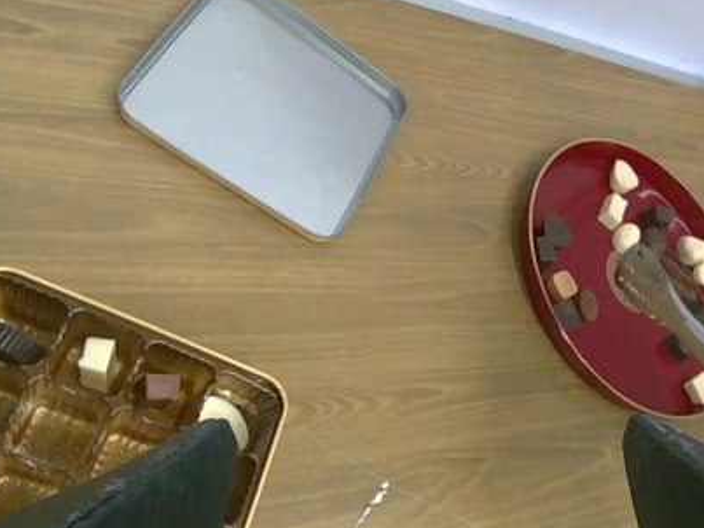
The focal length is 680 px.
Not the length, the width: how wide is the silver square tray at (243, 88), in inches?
7.5
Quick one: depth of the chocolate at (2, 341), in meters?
0.372
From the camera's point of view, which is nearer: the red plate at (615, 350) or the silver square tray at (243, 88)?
silver square tray
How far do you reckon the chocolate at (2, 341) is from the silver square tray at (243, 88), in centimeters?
27.5
